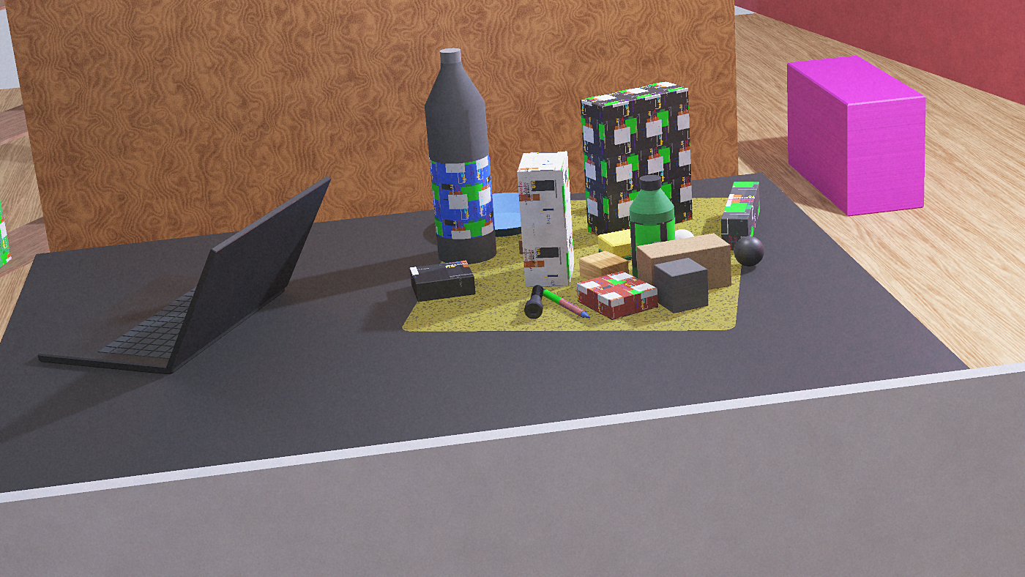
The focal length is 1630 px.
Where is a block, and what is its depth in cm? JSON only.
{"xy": [602, 265], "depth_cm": 227.4}
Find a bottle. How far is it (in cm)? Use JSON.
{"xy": [650, 217], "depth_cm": 224.9}
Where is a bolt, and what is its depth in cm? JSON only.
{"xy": [534, 303], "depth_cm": 216.6}
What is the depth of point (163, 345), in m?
2.15
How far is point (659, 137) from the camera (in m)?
2.44
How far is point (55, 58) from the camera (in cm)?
268.4
